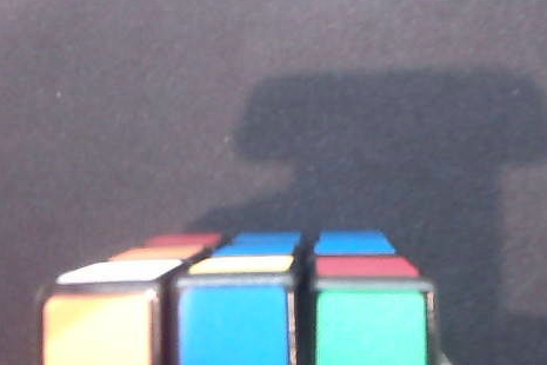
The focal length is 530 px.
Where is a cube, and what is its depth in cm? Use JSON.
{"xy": [102, 309], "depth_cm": 7.6}
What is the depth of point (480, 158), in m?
0.136
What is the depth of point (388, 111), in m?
0.144
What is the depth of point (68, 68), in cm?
17.0
